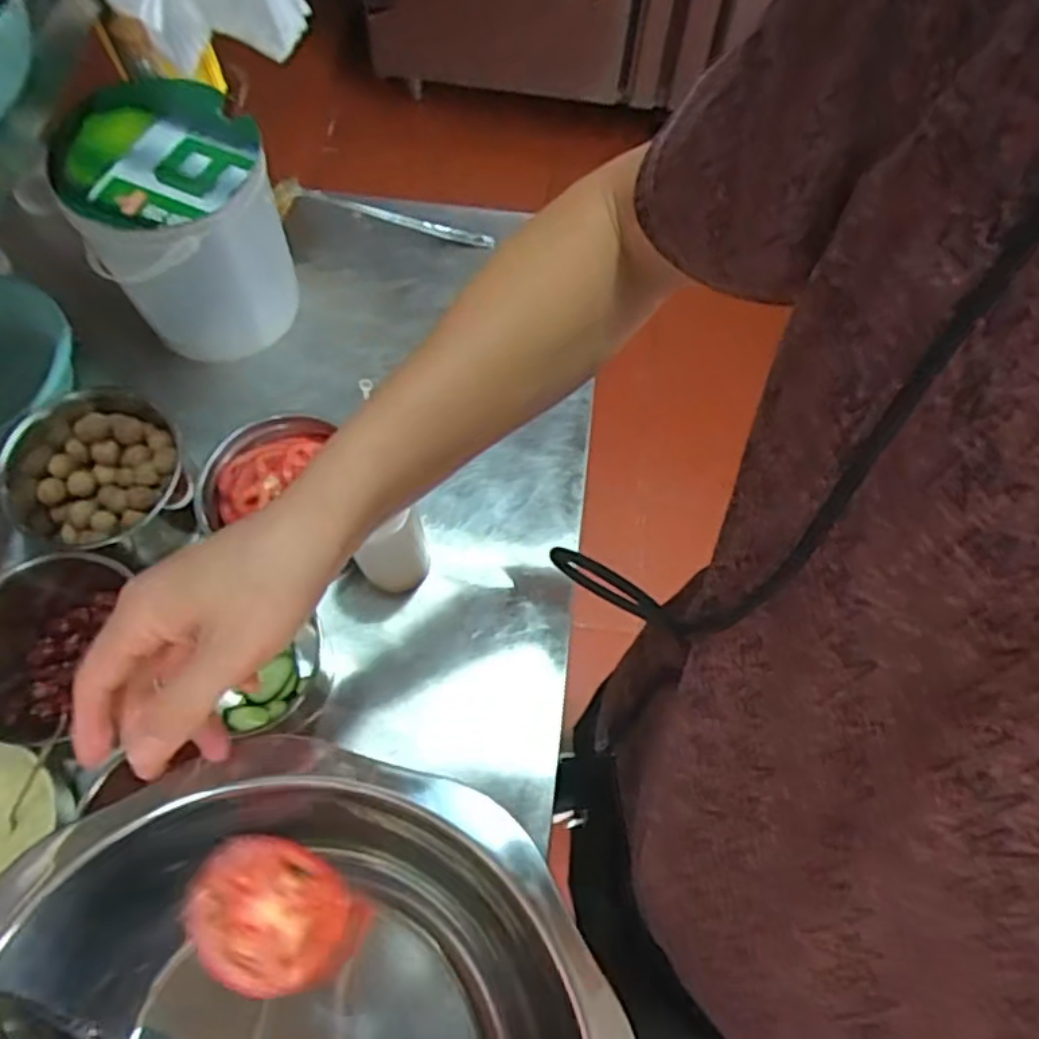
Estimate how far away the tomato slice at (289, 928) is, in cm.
44.5
